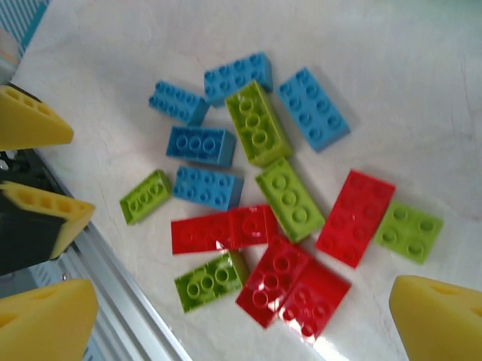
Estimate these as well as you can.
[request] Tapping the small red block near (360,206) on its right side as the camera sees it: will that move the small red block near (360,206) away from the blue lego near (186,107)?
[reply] no
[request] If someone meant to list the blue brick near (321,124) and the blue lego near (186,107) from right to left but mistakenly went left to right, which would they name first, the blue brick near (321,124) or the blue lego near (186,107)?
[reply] the blue lego
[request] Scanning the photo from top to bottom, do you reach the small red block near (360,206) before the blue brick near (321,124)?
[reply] no
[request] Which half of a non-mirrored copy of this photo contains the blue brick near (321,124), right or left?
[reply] right
